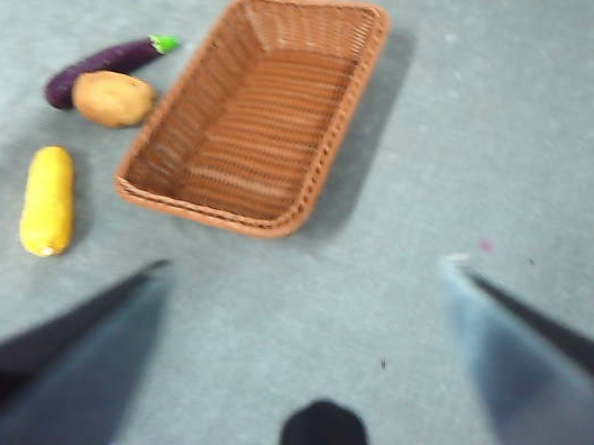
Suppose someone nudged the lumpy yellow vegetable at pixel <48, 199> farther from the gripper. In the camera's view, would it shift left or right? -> Left
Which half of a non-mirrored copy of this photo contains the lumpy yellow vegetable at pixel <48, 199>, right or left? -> Left
